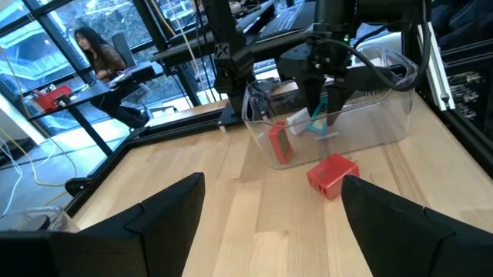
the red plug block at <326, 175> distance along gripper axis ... 20.9 cm
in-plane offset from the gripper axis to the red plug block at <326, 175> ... right 9.5 cm, down 10.6 cm
